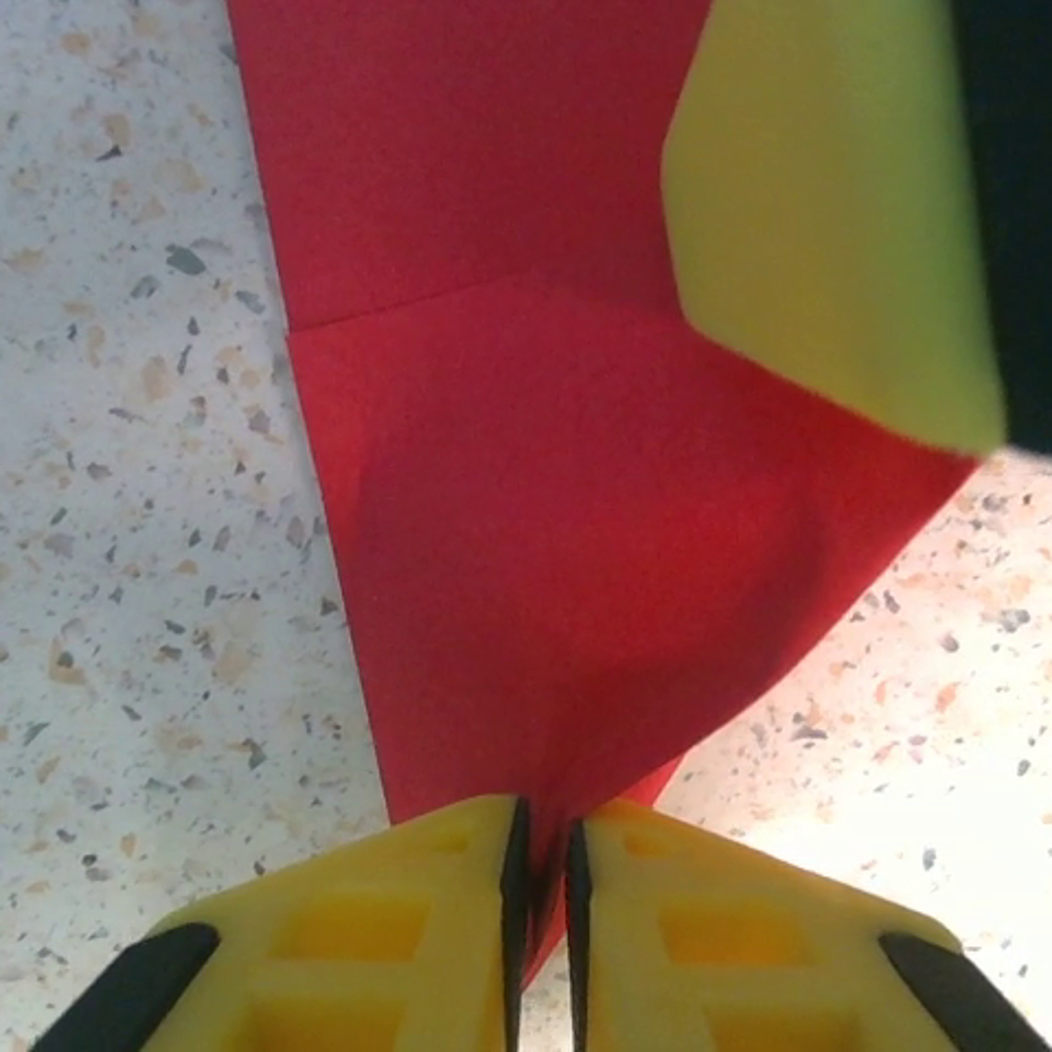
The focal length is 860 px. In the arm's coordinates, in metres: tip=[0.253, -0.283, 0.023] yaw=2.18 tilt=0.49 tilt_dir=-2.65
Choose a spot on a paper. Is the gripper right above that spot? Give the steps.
Paper: pixel (535, 485)
Going straight down, the gripper lands at: (543, 821)
Gap right in the image ~ -0.001 m
Gap up in the image ~ 0.039 m
Image right, in the arm's axes = (cos(yaw), sin(yaw)) = (cos(2.18), sin(2.18)) = (-0.572, 0.820)
Image up, in the arm's axes = (-sin(yaw), cos(yaw)) = (-0.820, -0.572)
Move = gap right * image right + gap up * image up = -0.001 * (-0.572, 0.820) + 0.039 * (-0.820, -0.572) = (-0.031, -0.023) m
Target = tip + move = (0.253, -0.283) + (-0.031, -0.023) = (0.222, -0.306) m
Distance to move = sqrt((-0.031)**2 + (-0.023)**2) = 0.039 m
Lined up (within 0.02 m)? 0.039 >= 0.02, so no
